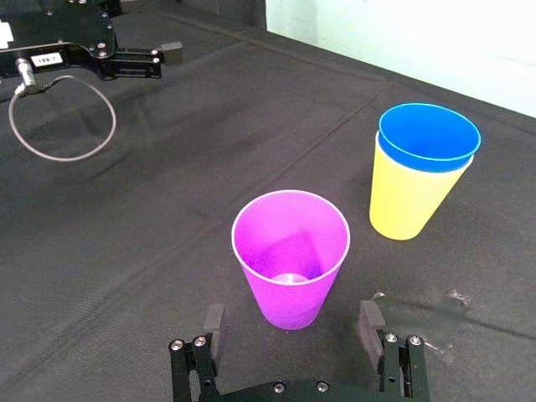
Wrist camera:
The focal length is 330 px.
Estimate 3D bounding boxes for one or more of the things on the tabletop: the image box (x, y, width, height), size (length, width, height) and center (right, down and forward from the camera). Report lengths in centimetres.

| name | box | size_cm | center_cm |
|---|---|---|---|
| yellow cup | [369, 132, 105, 108] | [5.9, 2.1, 8.0] | [10.0, 0.3, 24.3] |
| purple cup | [232, 190, 118, 140] | [6.3, 6.2, 8.3] | [1.3, 4.4, 20.9] |

